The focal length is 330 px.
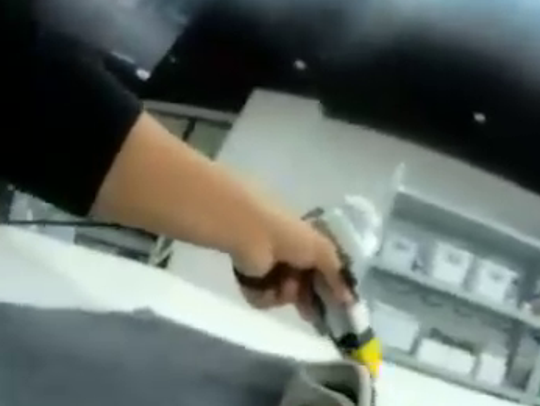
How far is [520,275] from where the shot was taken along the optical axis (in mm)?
2254

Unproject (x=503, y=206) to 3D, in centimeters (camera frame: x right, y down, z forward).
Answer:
(215.8, -5.2, 255.6)

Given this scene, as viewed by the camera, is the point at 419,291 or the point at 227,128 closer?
the point at 419,291

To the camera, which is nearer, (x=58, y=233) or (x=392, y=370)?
(x=392, y=370)

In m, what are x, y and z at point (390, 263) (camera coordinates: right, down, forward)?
(0.848, 0.414, 2.187)

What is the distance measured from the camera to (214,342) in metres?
0.443

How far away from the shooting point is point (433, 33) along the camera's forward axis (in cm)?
201.8

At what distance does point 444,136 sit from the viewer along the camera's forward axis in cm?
285.4

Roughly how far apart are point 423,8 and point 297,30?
3.728ft

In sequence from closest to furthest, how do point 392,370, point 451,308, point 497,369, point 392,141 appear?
point 392,370 → point 497,369 → point 451,308 → point 392,141

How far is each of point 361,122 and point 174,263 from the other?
2.236 m

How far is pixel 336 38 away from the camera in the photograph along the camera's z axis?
255.8 centimetres

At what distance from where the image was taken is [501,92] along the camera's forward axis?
205.4 cm

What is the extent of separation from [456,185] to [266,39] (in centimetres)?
228.4

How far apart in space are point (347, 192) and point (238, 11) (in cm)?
203.0

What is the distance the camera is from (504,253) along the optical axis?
2.270 metres

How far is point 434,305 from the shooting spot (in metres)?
2.424
